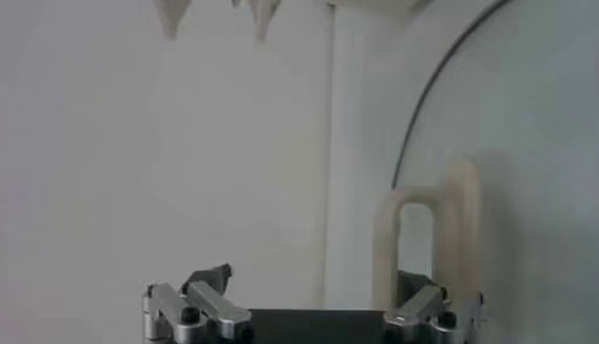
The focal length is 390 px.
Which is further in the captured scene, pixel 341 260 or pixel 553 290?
pixel 341 260

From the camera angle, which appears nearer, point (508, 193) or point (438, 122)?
point (508, 193)

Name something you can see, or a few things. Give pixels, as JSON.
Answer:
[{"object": "handle", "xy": [430, 233]}]

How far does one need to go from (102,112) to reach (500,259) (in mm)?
492

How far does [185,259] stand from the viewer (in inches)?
20.57

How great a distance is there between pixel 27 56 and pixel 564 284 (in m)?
0.611

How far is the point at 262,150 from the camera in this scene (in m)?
0.544

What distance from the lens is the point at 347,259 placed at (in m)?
0.486

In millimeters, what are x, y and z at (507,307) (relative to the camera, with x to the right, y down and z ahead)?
(114, 75, 213)

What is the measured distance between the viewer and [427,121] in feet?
0.993

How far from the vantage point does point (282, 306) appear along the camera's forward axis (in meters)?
0.542

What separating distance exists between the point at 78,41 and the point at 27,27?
66mm

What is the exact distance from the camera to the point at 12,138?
495 mm

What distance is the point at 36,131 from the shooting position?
0.499 metres

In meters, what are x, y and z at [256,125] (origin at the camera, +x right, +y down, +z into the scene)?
(-0.061, -0.064, 0.544)

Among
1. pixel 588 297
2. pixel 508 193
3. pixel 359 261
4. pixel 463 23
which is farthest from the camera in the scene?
pixel 359 261

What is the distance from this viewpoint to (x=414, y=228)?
312 millimetres
